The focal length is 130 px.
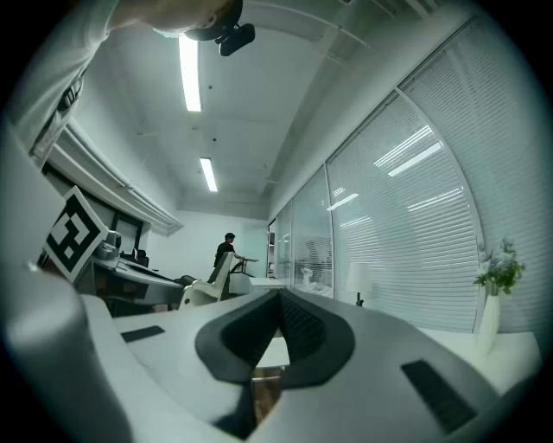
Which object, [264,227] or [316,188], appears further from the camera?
[264,227]

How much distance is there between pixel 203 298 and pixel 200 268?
4268 millimetres

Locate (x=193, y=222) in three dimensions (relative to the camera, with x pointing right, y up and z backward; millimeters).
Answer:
(-2791, 10, -3861)

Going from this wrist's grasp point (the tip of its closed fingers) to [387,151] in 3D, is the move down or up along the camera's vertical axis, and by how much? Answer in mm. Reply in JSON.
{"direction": "up", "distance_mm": 587}

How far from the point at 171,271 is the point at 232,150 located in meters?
3.891

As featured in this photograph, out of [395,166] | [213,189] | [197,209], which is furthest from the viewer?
[197,209]

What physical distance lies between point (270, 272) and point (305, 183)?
2.594m

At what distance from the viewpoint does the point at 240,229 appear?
13.989 feet

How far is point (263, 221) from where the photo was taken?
4598mm

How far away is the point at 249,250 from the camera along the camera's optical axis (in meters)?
4.152

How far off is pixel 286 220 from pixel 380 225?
209.4 cm

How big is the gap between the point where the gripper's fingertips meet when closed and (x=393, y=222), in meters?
0.962

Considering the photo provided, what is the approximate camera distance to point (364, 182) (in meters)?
0.961

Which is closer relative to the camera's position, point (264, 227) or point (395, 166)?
point (395, 166)

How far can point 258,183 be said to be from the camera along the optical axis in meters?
3.951

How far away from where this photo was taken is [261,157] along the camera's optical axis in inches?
115.28

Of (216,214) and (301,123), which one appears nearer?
(301,123)

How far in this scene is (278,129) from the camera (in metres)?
2.196

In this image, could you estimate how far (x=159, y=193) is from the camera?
9.116ft

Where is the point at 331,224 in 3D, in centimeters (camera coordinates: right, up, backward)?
(56.0, -1.5, -131.5)

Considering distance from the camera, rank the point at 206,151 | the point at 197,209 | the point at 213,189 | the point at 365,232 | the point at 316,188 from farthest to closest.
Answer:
the point at 197,209 > the point at 213,189 > the point at 206,151 > the point at 316,188 > the point at 365,232

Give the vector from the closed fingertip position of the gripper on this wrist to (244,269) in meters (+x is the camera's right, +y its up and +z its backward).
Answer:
(-1.028, -1.365, -3.692)

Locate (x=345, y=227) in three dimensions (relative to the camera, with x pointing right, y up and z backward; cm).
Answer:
(62.1, -3.7, -113.0)

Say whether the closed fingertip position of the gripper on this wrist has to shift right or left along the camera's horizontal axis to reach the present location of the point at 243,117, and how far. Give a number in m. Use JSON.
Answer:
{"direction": "left", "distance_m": 0.617}

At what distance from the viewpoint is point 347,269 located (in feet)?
3.334

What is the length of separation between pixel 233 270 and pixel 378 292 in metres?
3.721

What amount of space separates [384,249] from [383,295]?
30.9 cm
